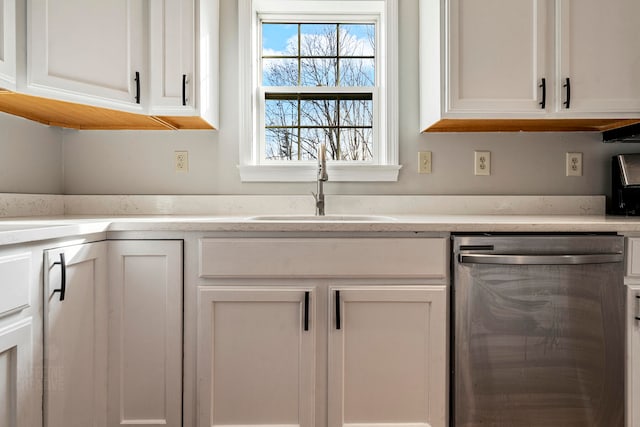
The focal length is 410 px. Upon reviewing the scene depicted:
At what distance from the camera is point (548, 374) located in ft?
4.71

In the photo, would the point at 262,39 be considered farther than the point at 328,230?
Yes

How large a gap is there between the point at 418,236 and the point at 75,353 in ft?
3.98

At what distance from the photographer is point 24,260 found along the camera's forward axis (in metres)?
1.11

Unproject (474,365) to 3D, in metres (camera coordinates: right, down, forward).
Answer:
(0.55, 0.54, 1.44)

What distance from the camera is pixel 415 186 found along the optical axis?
2117mm

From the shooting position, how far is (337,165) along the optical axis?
2.09 meters

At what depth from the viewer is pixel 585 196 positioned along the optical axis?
208cm

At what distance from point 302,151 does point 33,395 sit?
1.55m

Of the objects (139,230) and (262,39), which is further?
(262,39)

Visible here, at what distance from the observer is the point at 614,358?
4.73 feet

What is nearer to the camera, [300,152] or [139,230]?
[139,230]

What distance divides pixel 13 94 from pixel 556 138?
2.41 meters

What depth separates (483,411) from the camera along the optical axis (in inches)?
56.7

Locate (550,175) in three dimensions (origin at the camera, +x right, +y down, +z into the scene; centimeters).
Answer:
(120, -20, 211)

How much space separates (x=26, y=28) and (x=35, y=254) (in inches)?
33.0

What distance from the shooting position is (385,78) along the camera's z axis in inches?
83.0

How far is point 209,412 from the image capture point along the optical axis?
1.46m

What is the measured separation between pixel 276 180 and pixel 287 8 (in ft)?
3.02

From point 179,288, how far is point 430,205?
50.4 inches

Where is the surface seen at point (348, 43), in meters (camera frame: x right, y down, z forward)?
(0.16, -0.93, 2.23)
